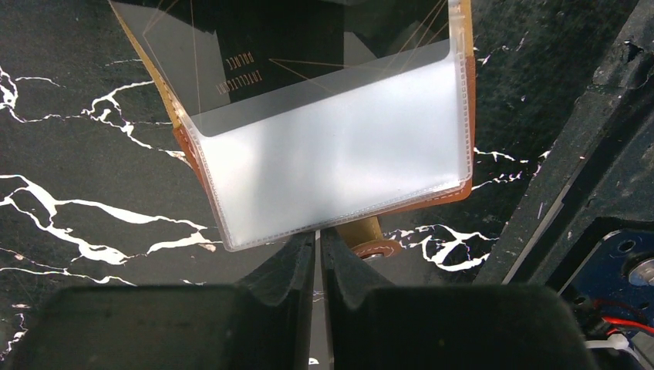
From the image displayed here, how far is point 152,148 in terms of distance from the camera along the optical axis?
12.6cm

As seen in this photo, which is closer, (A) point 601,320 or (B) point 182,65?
(B) point 182,65

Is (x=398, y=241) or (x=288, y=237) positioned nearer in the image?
(x=288, y=237)

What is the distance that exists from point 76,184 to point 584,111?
8.43 inches

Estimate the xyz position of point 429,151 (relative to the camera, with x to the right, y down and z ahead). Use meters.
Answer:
(0.039, -0.013, 0.119)

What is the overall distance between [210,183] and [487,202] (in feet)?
0.39

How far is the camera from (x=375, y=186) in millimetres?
122

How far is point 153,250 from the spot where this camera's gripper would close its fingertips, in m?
0.08

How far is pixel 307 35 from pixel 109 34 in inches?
2.49

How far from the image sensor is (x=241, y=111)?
0.11 meters

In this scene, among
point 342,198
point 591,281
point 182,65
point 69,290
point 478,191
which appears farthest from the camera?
point 591,281

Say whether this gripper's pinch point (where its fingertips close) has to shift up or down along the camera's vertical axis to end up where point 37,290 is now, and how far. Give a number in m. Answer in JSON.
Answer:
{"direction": "down", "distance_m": 0.033}

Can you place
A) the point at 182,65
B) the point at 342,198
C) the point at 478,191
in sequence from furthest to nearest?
the point at 478,191, the point at 342,198, the point at 182,65

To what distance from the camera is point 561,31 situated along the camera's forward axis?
4.33 inches

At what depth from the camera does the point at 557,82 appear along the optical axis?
0.391ft

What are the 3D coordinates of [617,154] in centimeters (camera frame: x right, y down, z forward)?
(13.0, -1.5, 14.4)

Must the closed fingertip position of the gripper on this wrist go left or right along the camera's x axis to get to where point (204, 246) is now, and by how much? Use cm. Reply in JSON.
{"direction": "left", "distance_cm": 5.1}

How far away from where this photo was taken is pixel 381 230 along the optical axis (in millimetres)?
153

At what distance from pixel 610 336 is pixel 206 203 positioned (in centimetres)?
23.5

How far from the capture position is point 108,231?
0.15 meters

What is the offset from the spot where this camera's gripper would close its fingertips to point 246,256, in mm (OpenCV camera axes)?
(-33, 15, 9)

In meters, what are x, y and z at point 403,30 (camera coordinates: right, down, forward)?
(0.026, -0.049, 0.103)

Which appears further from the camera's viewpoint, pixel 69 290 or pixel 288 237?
pixel 288 237

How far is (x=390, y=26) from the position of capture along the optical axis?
102mm

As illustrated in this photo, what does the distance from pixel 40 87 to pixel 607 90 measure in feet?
0.70

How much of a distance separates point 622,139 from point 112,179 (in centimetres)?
21.5

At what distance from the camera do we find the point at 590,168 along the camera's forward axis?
15.3cm
